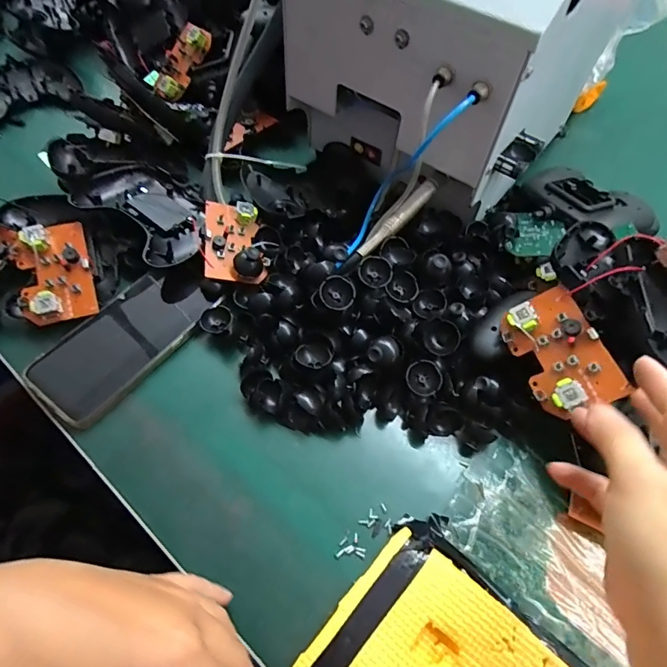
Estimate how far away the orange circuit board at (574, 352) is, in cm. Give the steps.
Edge pixels: (539, 293), (612, 404)
Real size ≈ 9.7 cm
Size in the image = √((612 − 539)² + (404 − 293)²) = 133 px
Focal length ≈ 450 px
Depth = focal length × real size ÷ size in the image = 450 × 9.7 ÷ 133 = 32.8 cm
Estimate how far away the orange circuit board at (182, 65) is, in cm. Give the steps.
Edge pixels: (201, 28), (161, 97)
Real size ≈ 9.8 cm
Size in the image = √((201 − 161)² + (97 − 28)²) = 80 px
Depth = focal length × real size ÷ size in the image = 450 × 9.8 ÷ 80 = 55.1 cm
